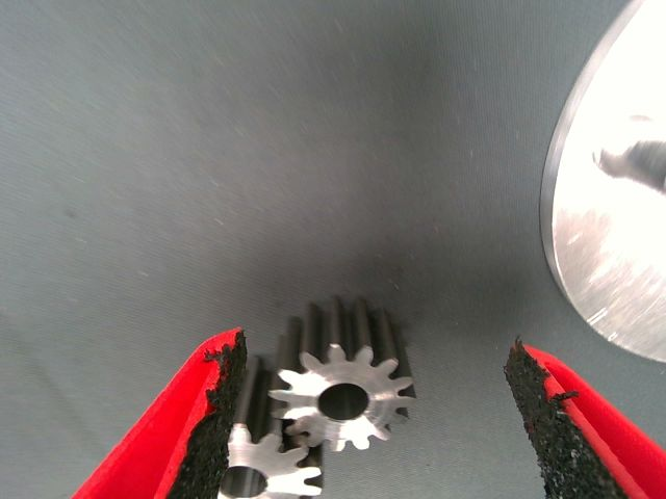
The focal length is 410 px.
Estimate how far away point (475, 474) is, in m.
0.177
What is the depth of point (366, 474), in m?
0.173
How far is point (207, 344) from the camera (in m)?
0.093
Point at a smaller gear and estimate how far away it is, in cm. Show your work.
Pixel: (343, 395)
Opposite edges: (330, 312), (349, 440)
Size in pixels = sqrt((349 - 330)^2 + (440 - 312)^2) = 129 px
Actual size: about 4.0 cm
Distance from the camera = focal length * actual size / size in pixels = 410 * 4.0 / 129 = 12.7 cm
